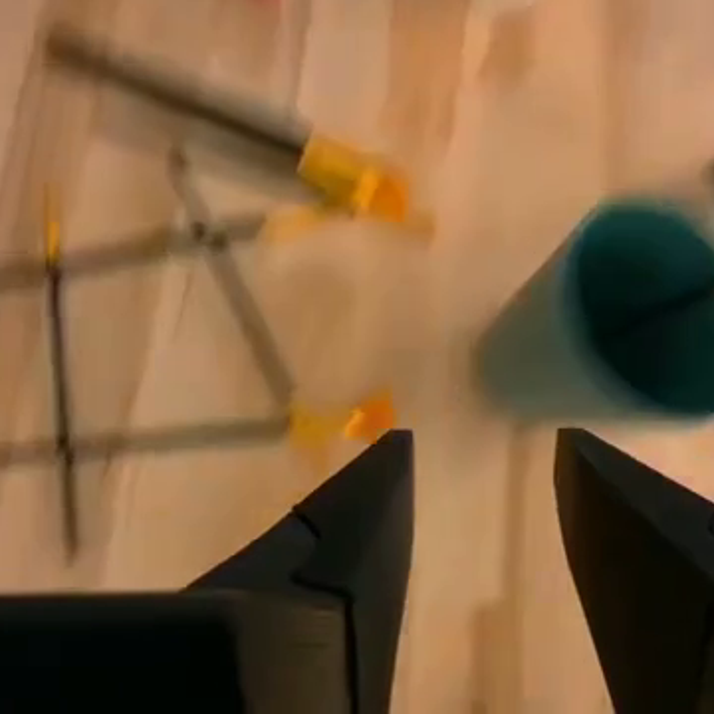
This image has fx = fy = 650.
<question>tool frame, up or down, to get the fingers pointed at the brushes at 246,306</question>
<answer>down</answer>
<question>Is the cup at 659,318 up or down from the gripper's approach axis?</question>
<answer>down</answer>
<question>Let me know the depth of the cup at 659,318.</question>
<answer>26.8 cm</answer>
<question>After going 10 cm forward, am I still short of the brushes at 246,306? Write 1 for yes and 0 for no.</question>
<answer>1</answer>
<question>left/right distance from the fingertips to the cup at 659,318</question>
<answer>8.1 cm to the right</answer>
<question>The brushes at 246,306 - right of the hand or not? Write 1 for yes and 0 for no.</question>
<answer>0</answer>
